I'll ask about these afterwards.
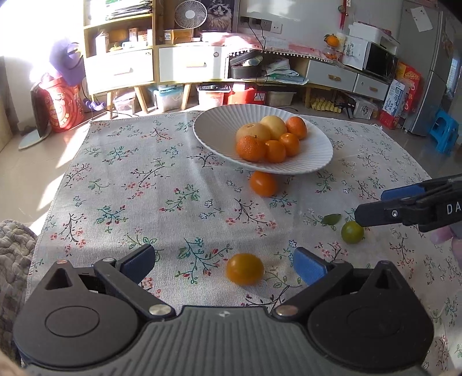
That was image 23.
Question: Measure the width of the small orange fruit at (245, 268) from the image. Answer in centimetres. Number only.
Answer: 3.3

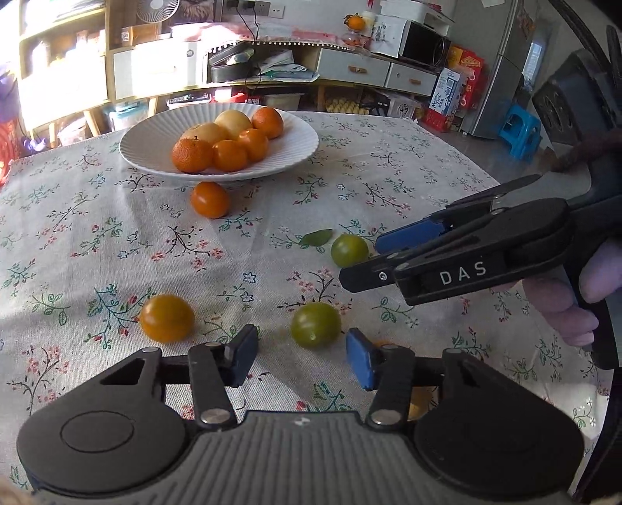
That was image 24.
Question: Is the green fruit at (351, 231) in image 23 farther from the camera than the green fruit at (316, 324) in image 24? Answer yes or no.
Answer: yes

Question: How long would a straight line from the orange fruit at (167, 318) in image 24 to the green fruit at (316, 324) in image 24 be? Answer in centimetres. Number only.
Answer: 8.2

